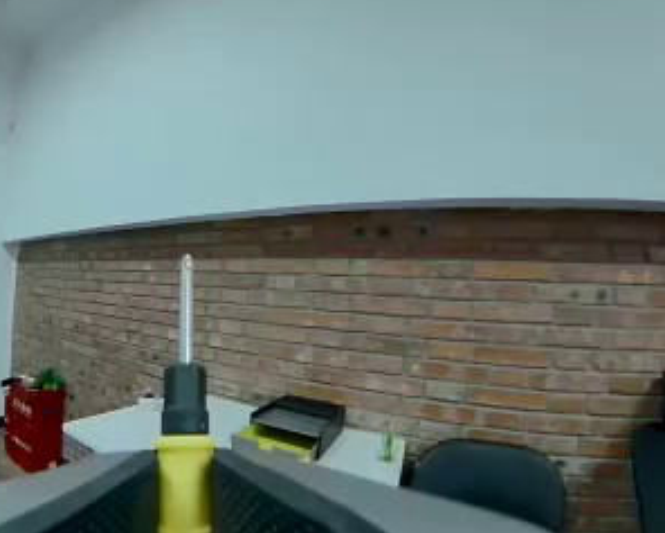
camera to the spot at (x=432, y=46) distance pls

100 centimetres

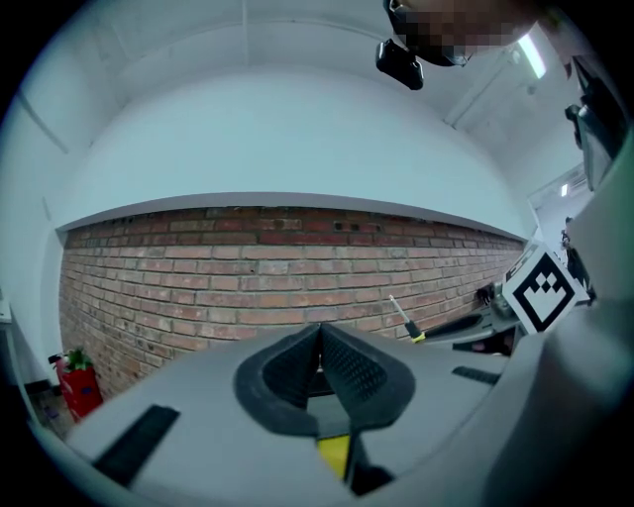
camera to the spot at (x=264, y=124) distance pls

53 centimetres

